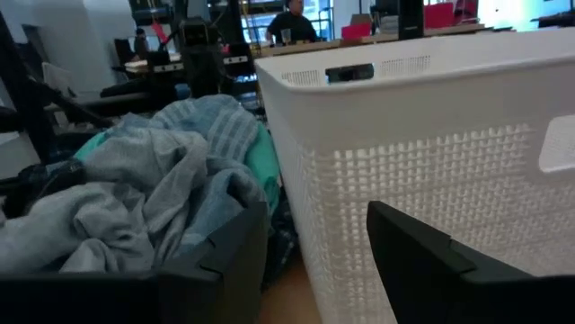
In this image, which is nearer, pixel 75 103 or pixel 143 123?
pixel 143 123

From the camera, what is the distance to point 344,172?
12.4 centimetres

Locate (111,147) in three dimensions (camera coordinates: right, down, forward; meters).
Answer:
(-0.167, -0.016, 0.272)

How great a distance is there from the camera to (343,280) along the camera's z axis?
0.503 feet

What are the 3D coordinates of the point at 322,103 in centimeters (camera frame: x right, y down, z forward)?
(1.2, -2.3, 10.9)

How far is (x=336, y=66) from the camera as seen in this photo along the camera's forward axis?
1.476 feet

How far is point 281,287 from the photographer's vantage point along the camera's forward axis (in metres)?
0.31

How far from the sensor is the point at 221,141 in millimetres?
363

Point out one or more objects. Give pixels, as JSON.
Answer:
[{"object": "person", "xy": [292, 20]}]

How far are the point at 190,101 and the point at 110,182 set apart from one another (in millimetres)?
221

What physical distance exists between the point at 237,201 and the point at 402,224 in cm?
18.7

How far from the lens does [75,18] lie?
3.60 m

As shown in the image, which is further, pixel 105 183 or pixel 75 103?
pixel 75 103

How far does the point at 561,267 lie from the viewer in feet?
0.56

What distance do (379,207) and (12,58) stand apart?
31.14 inches

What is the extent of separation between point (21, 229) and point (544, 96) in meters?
0.29

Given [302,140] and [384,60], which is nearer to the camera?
[302,140]

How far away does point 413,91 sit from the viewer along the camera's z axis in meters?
0.11
